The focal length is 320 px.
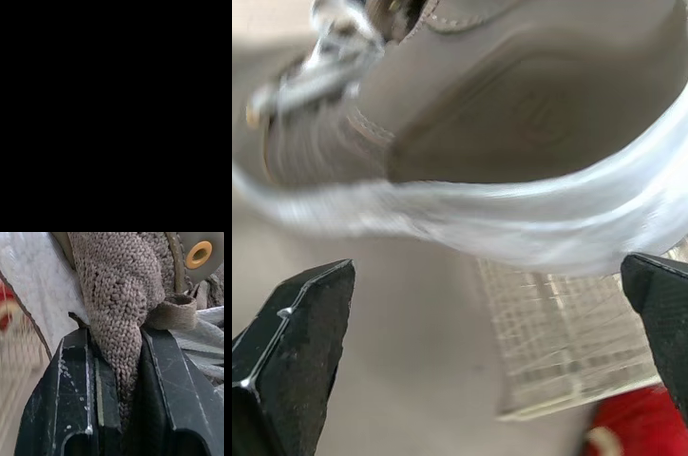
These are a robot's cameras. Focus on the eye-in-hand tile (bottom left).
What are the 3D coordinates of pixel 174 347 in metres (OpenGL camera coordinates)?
(0.014, -0.001, -0.073)

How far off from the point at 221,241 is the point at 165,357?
0.136 ft

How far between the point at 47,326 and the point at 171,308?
45 mm

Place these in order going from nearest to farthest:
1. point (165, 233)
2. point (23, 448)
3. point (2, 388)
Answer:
point (23, 448), point (165, 233), point (2, 388)

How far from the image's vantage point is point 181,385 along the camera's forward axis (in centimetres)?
6.4

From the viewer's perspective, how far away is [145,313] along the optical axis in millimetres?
74

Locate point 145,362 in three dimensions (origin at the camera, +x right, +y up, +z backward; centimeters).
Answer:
(0.7, -0.4, -7.0)

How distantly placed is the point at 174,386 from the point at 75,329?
0.133 feet

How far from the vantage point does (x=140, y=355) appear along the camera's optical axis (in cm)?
7.3

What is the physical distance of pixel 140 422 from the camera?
0.071m

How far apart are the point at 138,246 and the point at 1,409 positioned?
9.92 inches

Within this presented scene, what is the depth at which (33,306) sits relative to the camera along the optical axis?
10.7cm

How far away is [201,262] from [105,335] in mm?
39

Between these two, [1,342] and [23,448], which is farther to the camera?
[1,342]

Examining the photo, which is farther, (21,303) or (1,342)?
(1,342)

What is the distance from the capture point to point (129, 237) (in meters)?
0.075

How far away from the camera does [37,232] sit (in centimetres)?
9.5

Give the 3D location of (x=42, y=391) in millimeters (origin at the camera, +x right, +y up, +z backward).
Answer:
(-14, -9, -63)

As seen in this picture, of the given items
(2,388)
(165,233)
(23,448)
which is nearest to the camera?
(23,448)

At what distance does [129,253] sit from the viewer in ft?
0.243

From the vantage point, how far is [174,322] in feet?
0.279

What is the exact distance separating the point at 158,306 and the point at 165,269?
10mm
